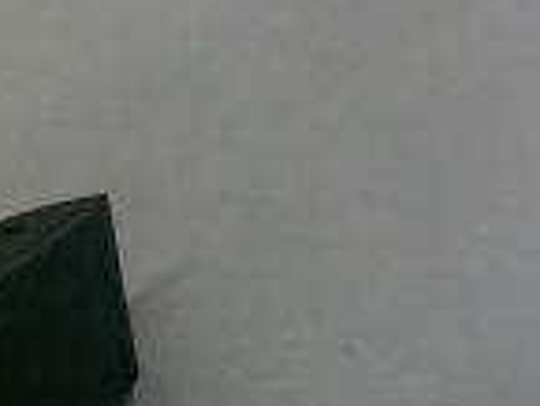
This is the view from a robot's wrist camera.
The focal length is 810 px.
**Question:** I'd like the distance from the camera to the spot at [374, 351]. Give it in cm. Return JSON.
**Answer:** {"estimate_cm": 9.7}

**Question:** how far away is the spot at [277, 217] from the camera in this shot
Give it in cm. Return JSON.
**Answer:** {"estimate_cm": 10.8}

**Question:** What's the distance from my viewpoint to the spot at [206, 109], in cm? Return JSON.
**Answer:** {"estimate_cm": 11.7}

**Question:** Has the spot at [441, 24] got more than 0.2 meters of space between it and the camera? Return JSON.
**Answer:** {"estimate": false}

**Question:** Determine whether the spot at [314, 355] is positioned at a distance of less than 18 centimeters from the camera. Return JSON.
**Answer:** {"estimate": true}

